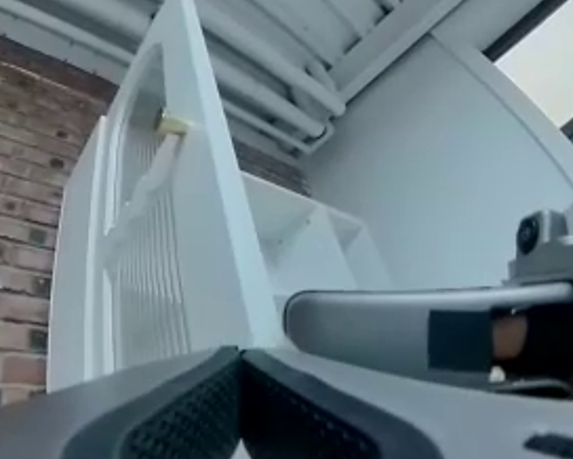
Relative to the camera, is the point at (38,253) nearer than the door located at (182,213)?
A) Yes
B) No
B
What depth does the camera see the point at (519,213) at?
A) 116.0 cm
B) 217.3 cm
A
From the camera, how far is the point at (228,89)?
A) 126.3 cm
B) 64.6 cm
A
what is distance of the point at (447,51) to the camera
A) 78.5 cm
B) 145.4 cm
B
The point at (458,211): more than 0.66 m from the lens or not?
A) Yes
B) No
A
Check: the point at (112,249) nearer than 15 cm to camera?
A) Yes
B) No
B
